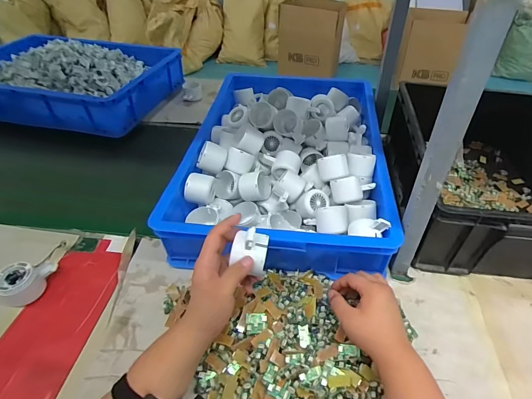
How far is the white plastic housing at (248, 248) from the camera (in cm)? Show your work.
Edges: (254, 227), (254, 276)
Physical span ≈ 6.8 cm
Span in the image = 276 - 227 = 49 px
Focal length ≈ 330 px
Distance from the camera = focal length × physical span / span in the image = 330 × 6.8 / 49 = 45.8 cm
